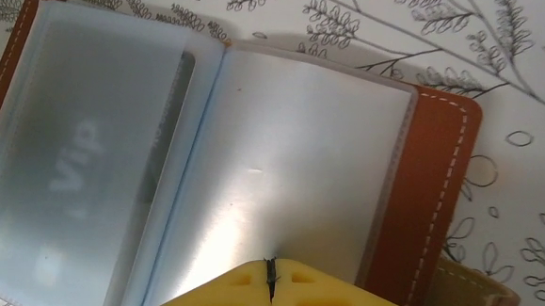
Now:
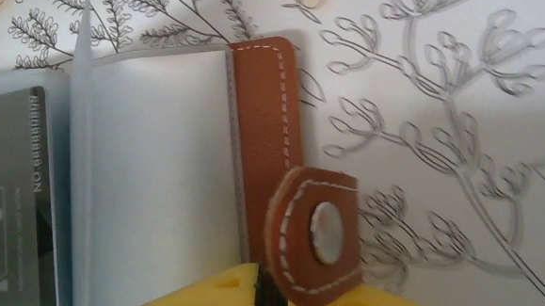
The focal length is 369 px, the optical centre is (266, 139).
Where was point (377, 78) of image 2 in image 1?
out of view
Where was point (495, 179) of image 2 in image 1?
out of view
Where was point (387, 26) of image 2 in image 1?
out of view
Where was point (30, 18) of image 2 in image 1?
out of view
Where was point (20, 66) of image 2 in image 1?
out of view
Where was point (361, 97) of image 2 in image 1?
out of view
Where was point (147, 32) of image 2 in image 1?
out of view
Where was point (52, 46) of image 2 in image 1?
out of view
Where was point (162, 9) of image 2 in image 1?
out of view
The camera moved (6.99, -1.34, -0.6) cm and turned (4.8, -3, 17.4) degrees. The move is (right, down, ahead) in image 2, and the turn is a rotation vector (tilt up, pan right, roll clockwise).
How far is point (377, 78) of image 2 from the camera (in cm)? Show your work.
Match in image 1: out of view, so can't triangulate
Depth by eye: about 9.8 cm
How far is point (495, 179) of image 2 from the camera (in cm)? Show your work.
Match in image 1: out of view, so can't triangulate
Depth by eye: about 8.7 cm
